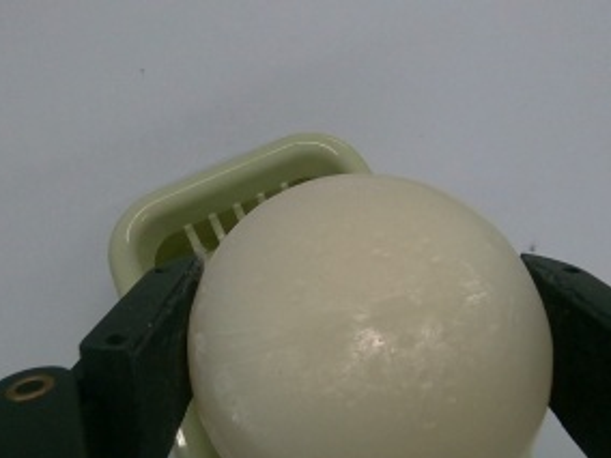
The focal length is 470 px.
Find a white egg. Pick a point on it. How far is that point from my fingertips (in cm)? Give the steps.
Where the fingertips would meet: pixel (349, 289), depth ≈ 11.4 cm
White egg: pixel (371, 334), depth ≈ 7.1 cm
Forward = object depth − fingertip depth = 7.1 − 11.4 = -4.3 cm
Right of the fingertips ≈ 0.0 cm
Down from the fingertips ≈ 0.4 cm
Distance = √(forward² + right² + down²) = √((-4.3)² + 0.0² + 0.4²) = 4.3 cm
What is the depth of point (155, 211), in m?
0.14
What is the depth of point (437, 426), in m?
0.07
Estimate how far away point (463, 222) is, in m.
0.08
